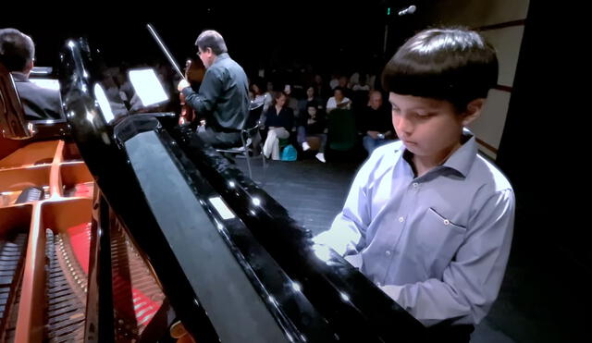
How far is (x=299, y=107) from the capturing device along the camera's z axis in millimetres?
7320

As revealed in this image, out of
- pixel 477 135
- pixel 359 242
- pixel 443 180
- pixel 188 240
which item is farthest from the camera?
pixel 477 135

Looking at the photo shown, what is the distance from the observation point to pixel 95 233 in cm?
108

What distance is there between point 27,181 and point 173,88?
648 centimetres

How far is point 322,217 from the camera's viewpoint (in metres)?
3.86

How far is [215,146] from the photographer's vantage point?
3.78m

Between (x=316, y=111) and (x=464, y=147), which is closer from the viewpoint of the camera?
(x=464, y=147)

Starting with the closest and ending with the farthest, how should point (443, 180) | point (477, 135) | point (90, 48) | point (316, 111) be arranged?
point (443, 180) → point (90, 48) → point (477, 135) → point (316, 111)

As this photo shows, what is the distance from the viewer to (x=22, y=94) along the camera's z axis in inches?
101

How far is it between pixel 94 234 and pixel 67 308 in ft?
1.52

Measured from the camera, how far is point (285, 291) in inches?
27.2

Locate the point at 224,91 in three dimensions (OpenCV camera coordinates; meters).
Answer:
(-0.78, -0.87, 3.66)

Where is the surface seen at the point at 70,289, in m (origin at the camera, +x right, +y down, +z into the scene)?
(-0.94, 0.50, 1.41)

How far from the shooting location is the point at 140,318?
4.05ft

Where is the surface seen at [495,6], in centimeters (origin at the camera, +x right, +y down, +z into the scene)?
(309, -255, 521)

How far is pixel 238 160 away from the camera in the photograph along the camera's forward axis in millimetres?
5785

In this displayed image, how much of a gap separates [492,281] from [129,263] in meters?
1.36

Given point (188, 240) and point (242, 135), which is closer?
point (188, 240)

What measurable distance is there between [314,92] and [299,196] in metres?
4.13

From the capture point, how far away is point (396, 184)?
1.09 meters

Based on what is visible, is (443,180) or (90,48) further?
(90,48)

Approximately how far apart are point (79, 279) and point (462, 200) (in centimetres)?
157

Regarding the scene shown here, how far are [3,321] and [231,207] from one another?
951 millimetres
